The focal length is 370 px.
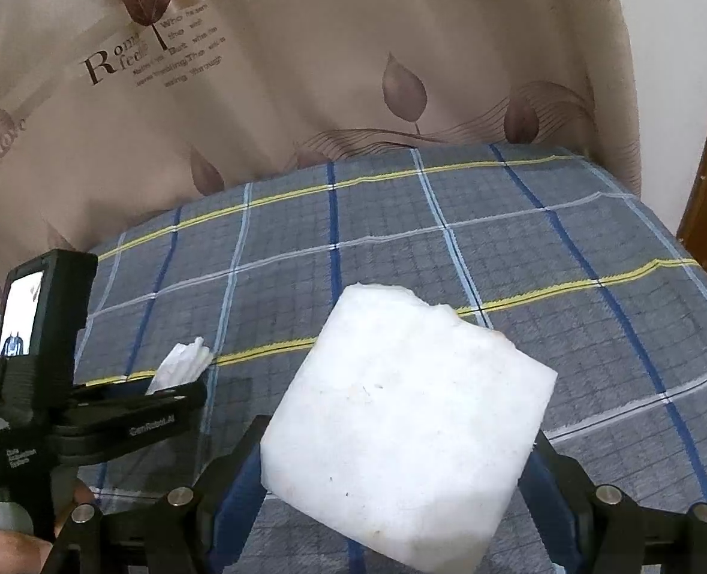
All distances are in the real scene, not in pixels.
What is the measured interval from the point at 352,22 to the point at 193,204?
11.85 inches

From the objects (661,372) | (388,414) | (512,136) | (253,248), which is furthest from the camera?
(512,136)

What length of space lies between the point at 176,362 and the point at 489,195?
333mm

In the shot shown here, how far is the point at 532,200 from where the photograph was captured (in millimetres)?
341

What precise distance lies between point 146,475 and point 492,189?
0.415m

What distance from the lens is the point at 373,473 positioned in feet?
0.265

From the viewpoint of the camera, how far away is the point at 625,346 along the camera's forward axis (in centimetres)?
20.0

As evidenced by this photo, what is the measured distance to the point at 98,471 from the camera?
0.722ft

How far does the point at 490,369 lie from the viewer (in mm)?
93

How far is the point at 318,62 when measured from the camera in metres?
0.368

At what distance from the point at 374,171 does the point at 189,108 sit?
0.240 meters

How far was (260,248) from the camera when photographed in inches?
14.63

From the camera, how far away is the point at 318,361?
100 millimetres

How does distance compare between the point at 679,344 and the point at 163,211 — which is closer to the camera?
the point at 679,344

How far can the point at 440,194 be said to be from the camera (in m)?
0.376

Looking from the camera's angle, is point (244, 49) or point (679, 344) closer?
point (679, 344)

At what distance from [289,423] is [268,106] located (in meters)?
0.400

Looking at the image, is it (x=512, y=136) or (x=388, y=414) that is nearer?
(x=388, y=414)

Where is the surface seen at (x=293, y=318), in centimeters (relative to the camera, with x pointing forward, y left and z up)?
(29.1, 4.8, -2.4)

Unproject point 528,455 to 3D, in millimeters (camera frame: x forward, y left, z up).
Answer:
(81, -45, -43)

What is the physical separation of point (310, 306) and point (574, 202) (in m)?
0.279

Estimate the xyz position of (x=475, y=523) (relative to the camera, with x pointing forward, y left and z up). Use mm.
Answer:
(72, -28, -56)

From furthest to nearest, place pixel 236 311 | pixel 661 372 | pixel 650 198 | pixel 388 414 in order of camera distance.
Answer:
pixel 650 198 → pixel 236 311 → pixel 661 372 → pixel 388 414
